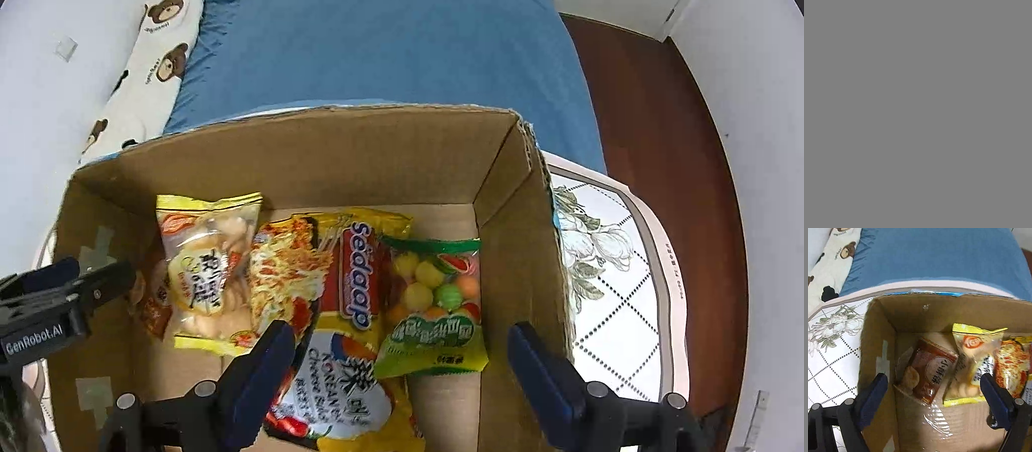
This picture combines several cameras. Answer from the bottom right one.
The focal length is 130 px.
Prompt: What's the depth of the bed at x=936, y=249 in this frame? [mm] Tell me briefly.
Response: The bed at x=936, y=249 sits 638 millimeters from the camera.

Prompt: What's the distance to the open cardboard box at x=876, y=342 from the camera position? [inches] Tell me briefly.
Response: The z-distance from the camera to the open cardboard box at x=876, y=342 is 5.0 inches.

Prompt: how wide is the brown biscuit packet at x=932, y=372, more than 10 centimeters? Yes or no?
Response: No

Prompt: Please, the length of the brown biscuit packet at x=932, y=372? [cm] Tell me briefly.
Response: At its longest, the brown biscuit packet at x=932, y=372 measures roughly 8.2 centimeters.

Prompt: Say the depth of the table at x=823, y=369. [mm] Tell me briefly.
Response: In this image, the depth of the table at x=823, y=369 is roughly 177 millimeters.

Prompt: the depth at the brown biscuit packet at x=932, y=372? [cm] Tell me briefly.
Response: Along the camera's viewing axis, the brown biscuit packet at x=932, y=372 is 18.2 centimeters out.

